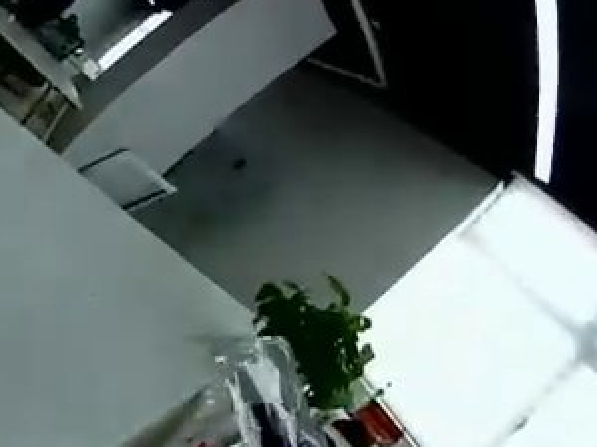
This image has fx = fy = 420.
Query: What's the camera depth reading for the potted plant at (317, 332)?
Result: Approx. 102cm.
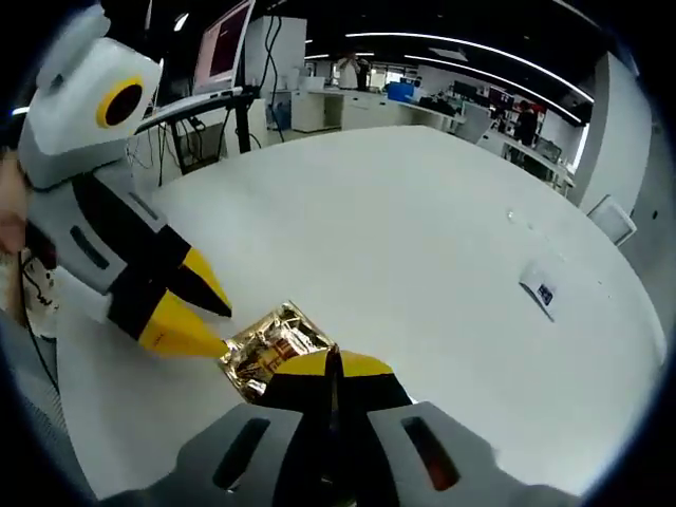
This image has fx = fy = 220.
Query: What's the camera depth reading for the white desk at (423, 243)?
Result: Approx. 21cm.
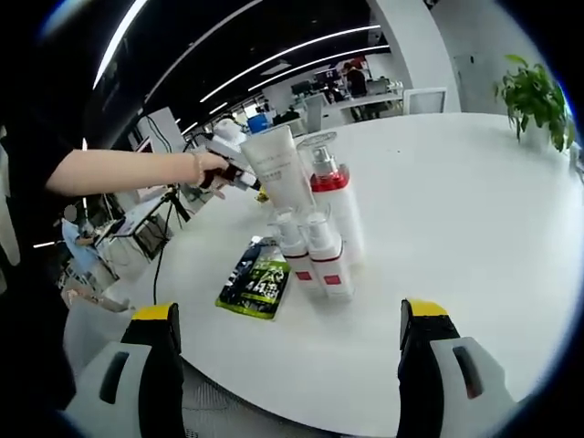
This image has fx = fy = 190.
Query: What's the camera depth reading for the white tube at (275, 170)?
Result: Approx. 20cm.
